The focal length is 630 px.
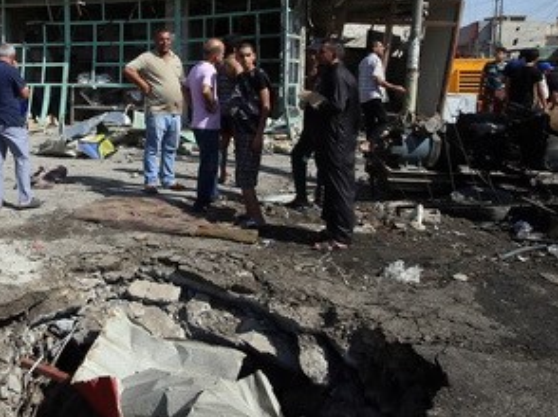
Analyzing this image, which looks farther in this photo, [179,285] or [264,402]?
[179,285]

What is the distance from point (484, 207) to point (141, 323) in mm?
3569

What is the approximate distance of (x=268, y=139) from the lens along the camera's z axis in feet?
34.3

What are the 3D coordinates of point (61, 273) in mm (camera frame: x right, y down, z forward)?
(-1476, 440, 4182)

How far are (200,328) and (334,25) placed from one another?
41.8ft

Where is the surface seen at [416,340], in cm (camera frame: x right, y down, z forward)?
(73, 70, 352)

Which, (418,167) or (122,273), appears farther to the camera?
(418,167)

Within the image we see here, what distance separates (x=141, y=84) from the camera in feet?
19.7

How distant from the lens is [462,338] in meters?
3.56

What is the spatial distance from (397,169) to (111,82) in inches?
264

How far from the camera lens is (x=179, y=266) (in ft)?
14.4

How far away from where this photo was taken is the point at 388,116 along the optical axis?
8.58m

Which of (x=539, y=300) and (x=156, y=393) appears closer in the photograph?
(x=156, y=393)

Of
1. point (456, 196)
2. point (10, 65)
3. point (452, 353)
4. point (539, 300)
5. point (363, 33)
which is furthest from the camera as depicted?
point (363, 33)

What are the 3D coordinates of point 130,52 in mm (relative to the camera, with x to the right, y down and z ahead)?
(-2863, -3006, 11644)

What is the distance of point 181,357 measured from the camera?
389 centimetres

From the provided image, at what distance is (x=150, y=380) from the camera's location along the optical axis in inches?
140

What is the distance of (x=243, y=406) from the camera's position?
3.38 meters

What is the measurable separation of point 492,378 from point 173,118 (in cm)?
419

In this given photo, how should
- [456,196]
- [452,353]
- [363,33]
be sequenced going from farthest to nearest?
[363,33]
[456,196]
[452,353]

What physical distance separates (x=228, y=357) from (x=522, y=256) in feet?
8.59

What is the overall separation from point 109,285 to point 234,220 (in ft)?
5.08

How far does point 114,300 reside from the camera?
13.9 ft
